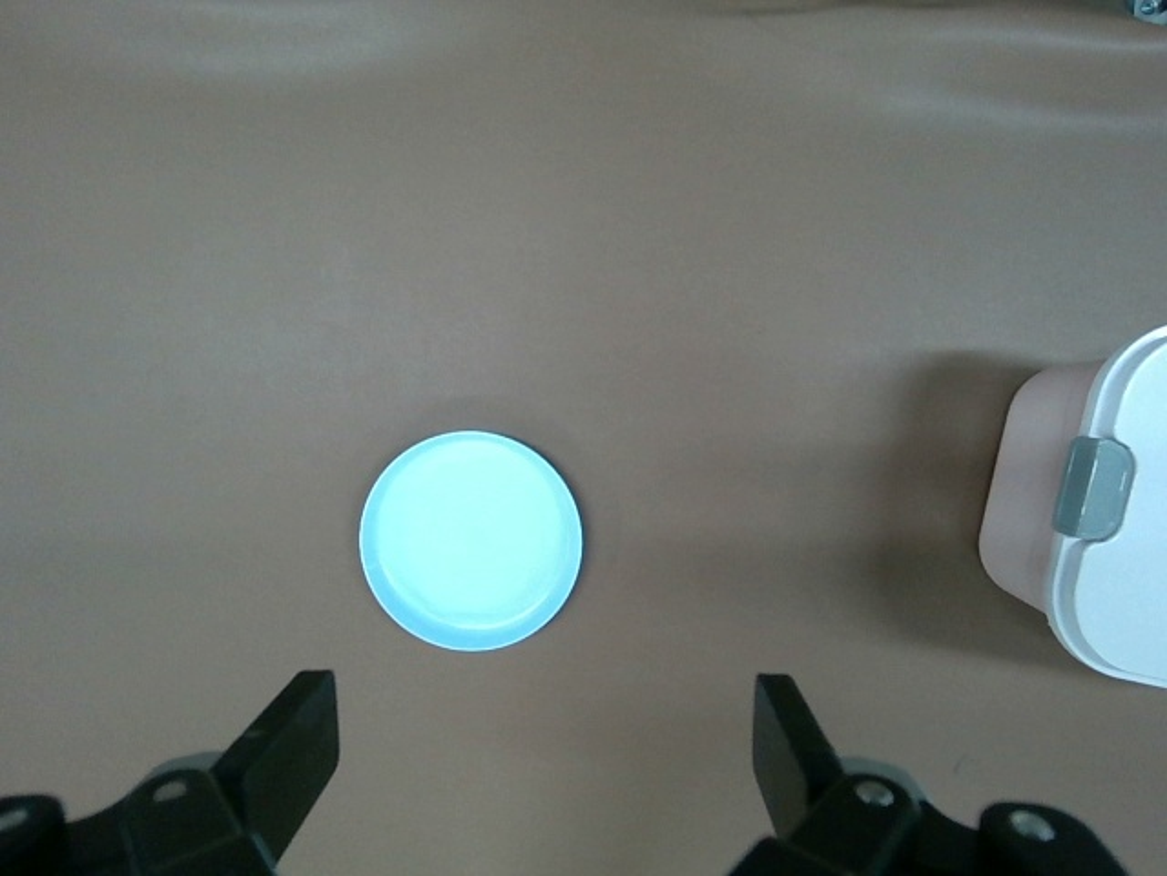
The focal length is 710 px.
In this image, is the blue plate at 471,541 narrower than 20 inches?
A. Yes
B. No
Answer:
A
